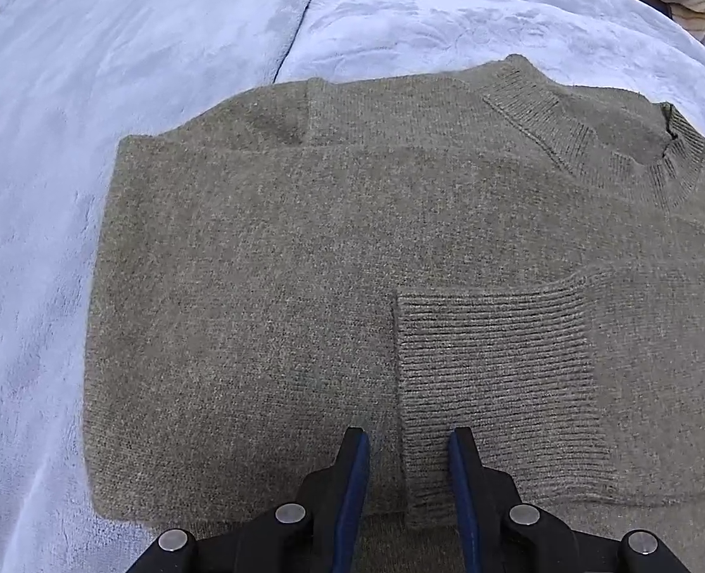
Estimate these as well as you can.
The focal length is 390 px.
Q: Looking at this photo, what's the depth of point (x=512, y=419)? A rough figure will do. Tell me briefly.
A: Point (x=512, y=419) has a depth from the camera of 12 centimetres.
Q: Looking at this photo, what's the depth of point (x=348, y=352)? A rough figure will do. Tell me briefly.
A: Point (x=348, y=352) has a depth from the camera of 13 centimetres.
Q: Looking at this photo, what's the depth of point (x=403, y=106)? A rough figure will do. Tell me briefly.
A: Point (x=403, y=106) has a depth from the camera of 17 centimetres.
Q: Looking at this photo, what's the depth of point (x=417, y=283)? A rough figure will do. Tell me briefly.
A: Point (x=417, y=283) has a depth from the camera of 14 centimetres.
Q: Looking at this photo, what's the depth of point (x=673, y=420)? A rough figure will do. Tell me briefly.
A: Point (x=673, y=420) has a depth from the camera of 12 centimetres.
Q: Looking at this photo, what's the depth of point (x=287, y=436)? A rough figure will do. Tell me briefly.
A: Point (x=287, y=436) has a depth from the camera of 12 centimetres.
